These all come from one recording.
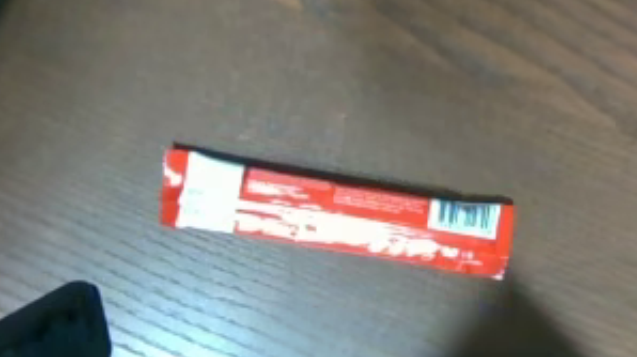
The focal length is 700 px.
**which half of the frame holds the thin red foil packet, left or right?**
right

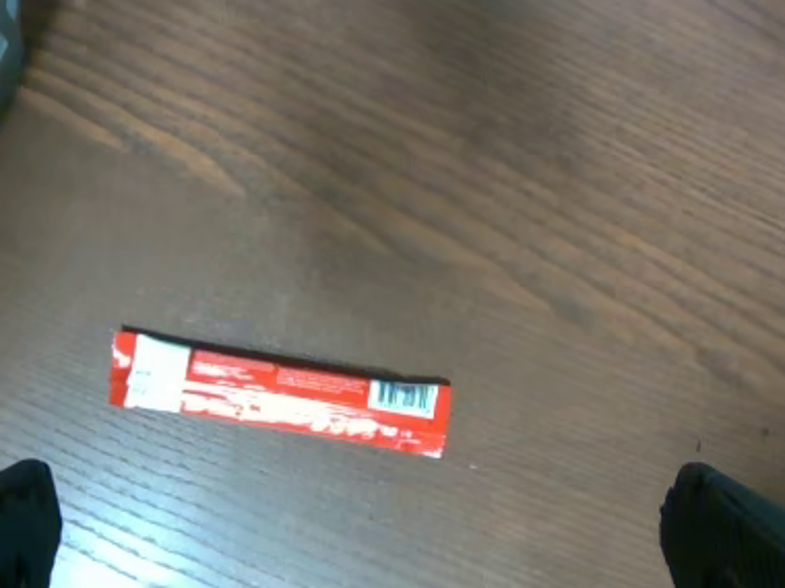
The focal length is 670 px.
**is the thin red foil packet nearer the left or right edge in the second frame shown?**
left

